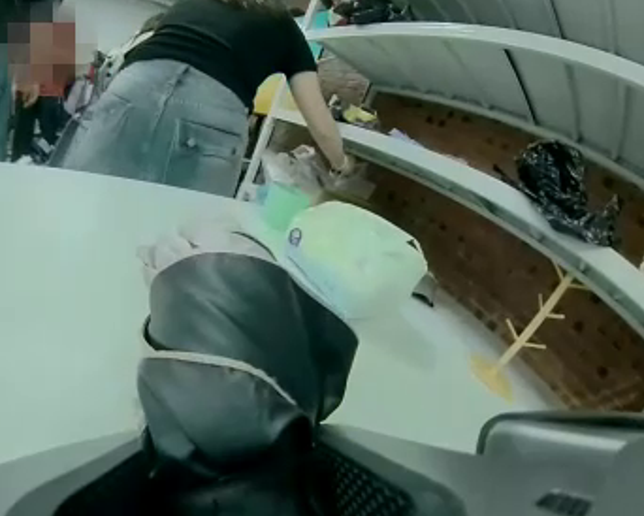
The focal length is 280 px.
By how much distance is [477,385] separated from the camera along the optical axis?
0.301 meters

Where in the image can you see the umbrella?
(236, 373)

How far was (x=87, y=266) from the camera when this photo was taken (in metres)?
0.152

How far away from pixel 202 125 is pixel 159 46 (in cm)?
20.8

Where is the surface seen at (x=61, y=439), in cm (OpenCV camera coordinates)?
(-9.6, 7.1, 6.5)

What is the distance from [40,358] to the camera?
0.275ft

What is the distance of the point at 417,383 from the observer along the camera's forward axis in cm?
24.2

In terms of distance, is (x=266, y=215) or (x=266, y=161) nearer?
(x=266, y=215)

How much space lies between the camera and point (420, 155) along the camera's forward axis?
84.2 centimetres

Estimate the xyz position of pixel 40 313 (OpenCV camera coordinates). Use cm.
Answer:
(-14.9, 2.8, 10.2)

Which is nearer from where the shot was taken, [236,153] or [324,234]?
[324,234]

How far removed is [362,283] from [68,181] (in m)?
0.345

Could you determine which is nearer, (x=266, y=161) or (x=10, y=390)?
(x=10, y=390)

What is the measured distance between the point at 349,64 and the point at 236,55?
1194mm

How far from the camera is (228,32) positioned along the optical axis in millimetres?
508

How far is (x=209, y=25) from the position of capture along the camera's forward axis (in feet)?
1.591

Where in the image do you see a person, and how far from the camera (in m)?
(187, 93), 0.463 m

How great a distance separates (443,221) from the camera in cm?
143.1

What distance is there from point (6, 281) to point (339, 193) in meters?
1.233
